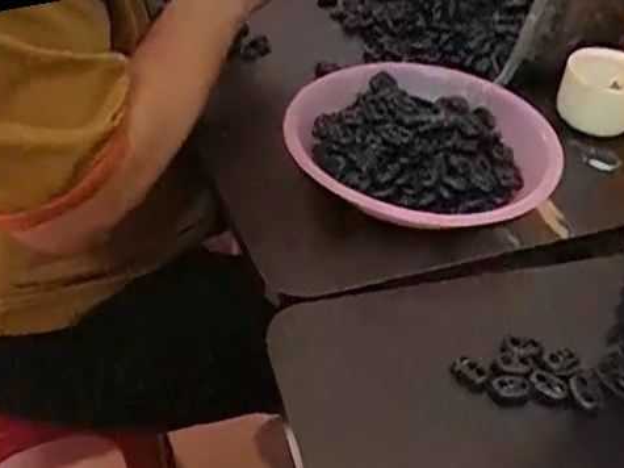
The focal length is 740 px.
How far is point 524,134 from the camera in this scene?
1.821ft

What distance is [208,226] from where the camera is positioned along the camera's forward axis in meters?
0.710

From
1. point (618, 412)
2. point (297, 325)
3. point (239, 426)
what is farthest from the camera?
point (239, 426)

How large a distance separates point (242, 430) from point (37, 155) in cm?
83.5

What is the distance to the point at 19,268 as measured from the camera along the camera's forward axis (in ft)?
1.812

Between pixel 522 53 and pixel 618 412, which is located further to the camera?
pixel 522 53

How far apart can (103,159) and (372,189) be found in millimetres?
180

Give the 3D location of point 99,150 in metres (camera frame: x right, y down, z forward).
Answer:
(-0.136, -0.053, 0.470)

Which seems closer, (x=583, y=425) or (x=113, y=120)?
(x=583, y=425)

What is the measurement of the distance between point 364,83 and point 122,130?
0.205 metres

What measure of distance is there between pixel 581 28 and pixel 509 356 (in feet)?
1.290

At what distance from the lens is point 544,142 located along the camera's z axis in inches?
21.25

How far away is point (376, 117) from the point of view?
555mm

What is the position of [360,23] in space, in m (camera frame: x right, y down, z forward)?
(0.050, -0.220, 0.777)

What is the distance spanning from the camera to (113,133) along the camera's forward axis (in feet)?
1.642

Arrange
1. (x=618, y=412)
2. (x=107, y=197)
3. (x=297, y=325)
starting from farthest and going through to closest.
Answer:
1. (x=107, y=197)
2. (x=297, y=325)
3. (x=618, y=412)

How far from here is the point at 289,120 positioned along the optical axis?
0.567m

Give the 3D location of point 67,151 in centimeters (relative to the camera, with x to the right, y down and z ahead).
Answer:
(-14.8, -5.0, 44.5)

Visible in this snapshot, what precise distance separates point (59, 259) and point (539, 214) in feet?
1.136

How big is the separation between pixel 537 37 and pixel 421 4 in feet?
0.365

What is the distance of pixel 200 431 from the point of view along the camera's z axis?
1.160m

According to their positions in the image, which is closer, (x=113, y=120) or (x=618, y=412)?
(x=618, y=412)

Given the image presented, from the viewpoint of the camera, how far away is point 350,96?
606mm
